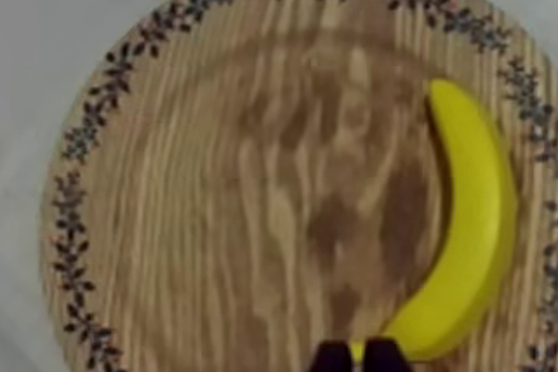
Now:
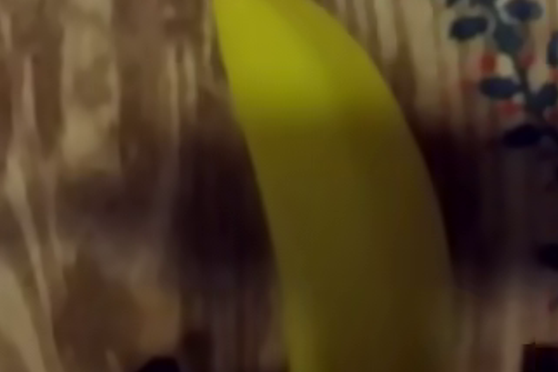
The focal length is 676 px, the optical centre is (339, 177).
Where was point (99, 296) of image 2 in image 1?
[339, 213]
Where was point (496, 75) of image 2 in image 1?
[534, 133]
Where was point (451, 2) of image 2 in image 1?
[520, 104]
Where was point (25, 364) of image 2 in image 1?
[281, 248]
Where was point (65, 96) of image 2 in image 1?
[339, 119]
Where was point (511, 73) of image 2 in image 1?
[540, 133]
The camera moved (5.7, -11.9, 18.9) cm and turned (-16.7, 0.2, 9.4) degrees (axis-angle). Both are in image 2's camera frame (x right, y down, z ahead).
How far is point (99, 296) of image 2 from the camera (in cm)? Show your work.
In image 1: (339, 213)
Lens distortion: too large to triangulate
Depth ≈ 17.1 cm
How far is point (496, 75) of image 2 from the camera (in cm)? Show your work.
In image 1: (534, 133)
Lens distortion: too large to triangulate
Depth ≈ 14.4 cm
